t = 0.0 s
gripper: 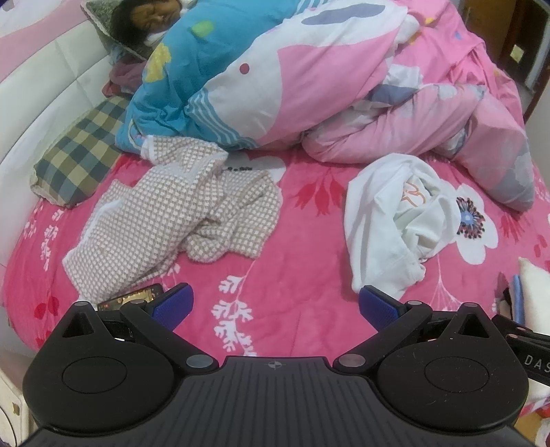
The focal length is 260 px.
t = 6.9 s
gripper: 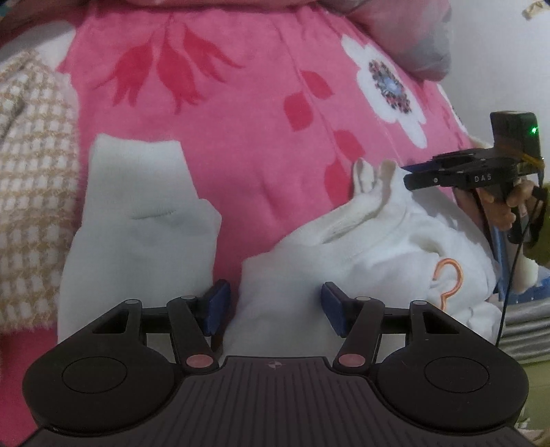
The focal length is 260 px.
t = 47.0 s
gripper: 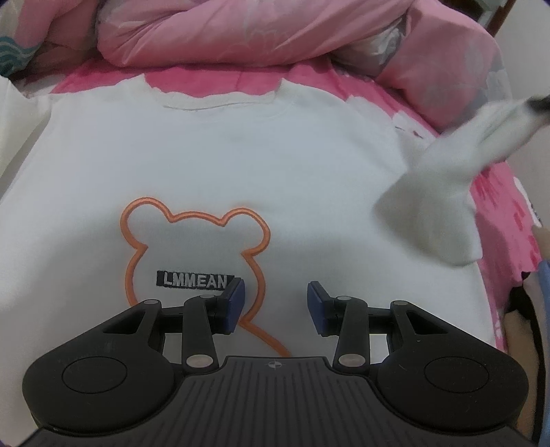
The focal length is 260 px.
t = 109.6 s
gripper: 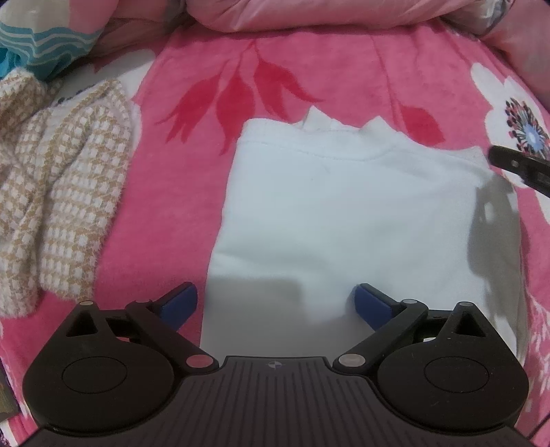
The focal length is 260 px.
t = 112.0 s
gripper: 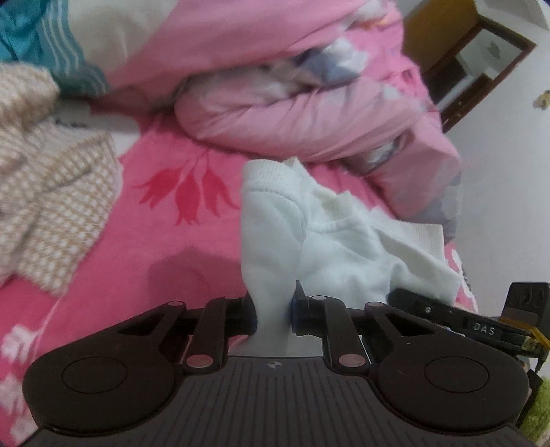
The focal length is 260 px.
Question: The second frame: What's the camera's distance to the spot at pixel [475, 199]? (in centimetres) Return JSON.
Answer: {"answer_cm": 38.8}

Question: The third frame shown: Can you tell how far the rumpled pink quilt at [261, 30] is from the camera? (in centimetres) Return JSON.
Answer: {"answer_cm": 25.3}

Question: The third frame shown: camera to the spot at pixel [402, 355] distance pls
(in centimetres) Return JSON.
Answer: {"answer_cm": 6.0}

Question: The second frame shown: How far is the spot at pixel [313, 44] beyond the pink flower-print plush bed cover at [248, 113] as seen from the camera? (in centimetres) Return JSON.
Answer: {"answer_cm": 8.7}

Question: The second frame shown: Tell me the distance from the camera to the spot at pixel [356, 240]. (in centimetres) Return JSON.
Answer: {"answer_cm": 17.1}

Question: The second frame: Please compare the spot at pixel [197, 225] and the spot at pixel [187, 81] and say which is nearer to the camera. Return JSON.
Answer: {"answer": "spot at pixel [197, 225]"}

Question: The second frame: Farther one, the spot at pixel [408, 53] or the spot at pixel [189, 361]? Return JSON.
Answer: {"answer": "spot at pixel [408, 53]"}

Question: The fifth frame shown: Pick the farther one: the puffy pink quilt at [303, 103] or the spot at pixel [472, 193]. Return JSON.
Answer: {"answer": "spot at pixel [472, 193]"}

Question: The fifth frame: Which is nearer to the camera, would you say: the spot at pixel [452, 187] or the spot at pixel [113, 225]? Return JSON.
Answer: {"answer": "spot at pixel [113, 225]"}

